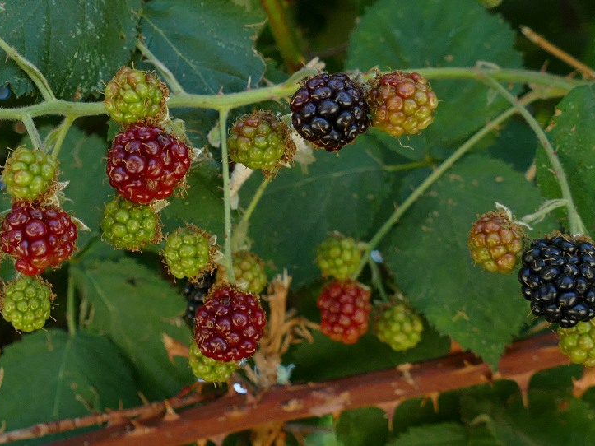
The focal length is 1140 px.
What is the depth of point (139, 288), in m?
0.337
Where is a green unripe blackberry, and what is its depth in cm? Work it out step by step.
Location: (136, 97)
Endpoints: (105, 91), (166, 104)
Size in the image = √((166 − 105)² + (104 − 91)²) = 62 px
Actual size ≈ 1.3 cm
Distance from the camera = focal length × actual size ÷ size in the image = 1140 × 1.3 ÷ 62 = 23.9 cm
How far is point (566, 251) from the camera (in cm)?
23.8
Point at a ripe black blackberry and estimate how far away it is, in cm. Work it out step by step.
Location: (562, 278)
Endpoints: (547, 237), (578, 322)
Size in the image = √((578 − 547)² + (322 − 237)²) = 90 px
Actual size ≈ 1.9 cm
Distance from the camera = focal length × actual size ÷ size in the image = 1140 × 1.9 ÷ 90 = 24.1 cm
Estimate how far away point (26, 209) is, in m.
0.230
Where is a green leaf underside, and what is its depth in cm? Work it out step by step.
Location: (450, 257)
Endpoints: (457, 163), (467, 349)
Size in the image = √((467 − 457)² + (349 − 163)²) = 186 px
Actual size ≈ 4.9 cm
Distance from the camera = focal length × actual size ÷ size in the image = 1140 × 4.9 ÷ 186 = 30.0 cm
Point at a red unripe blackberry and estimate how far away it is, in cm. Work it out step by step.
Location: (147, 163)
Endpoints: (105, 170), (189, 155)
Size in the image = √((189 − 105)² + (170 − 155)²) = 85 px
Actual size ≈ 1.7 cm
Distance from the camera = focal length × actual size ÷ size in the image = 1140 × 1.7 ÷ 85 = 22.8 cm
